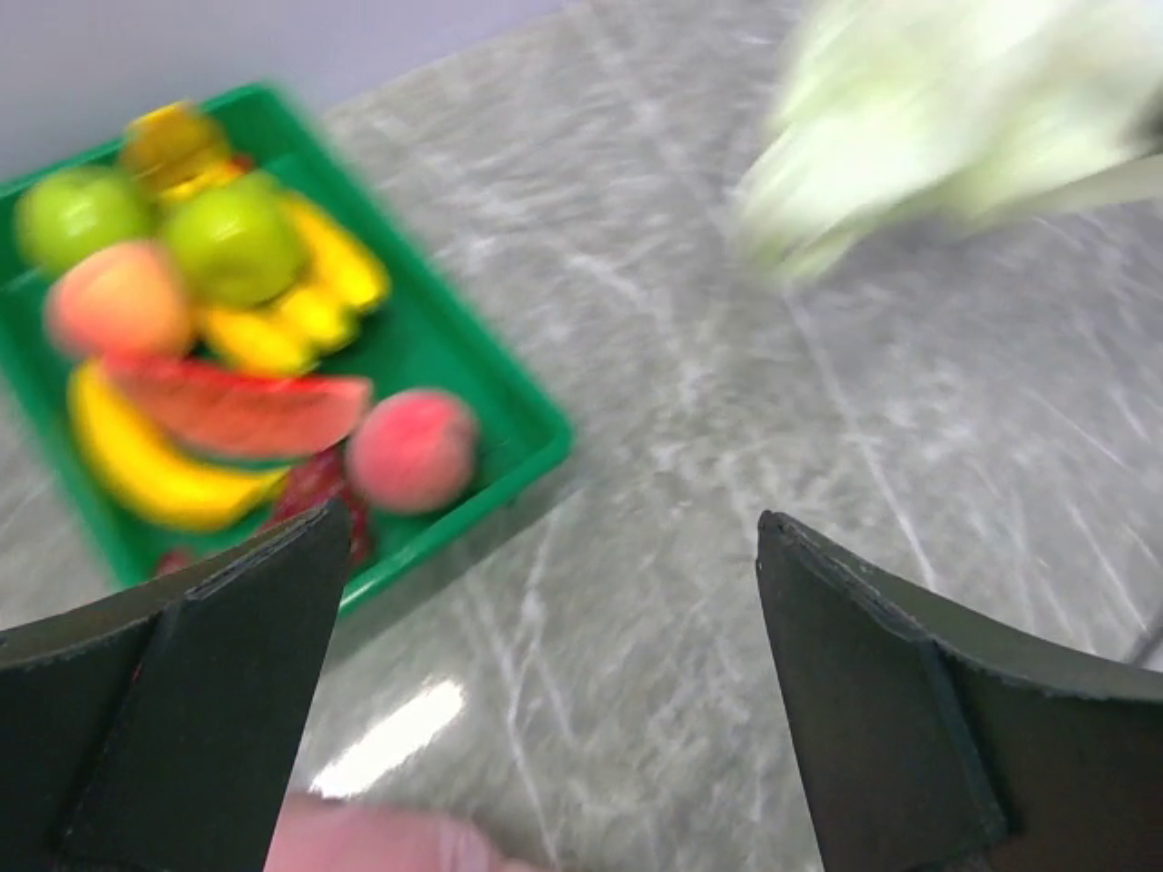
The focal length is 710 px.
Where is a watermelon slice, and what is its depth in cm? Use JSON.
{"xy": [237, 409], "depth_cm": 41.7}
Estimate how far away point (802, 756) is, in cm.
11.8
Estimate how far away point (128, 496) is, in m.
0.410
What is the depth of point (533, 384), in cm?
42.9
